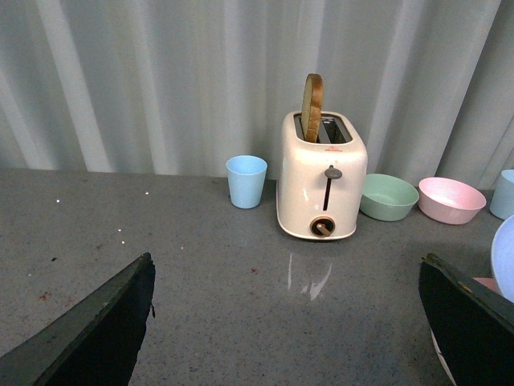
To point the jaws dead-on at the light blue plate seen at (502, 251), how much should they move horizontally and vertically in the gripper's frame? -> Right by 26.2 centimeters, then down by 15.6 centimeters.
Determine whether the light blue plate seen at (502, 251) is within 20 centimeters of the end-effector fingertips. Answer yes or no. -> No.
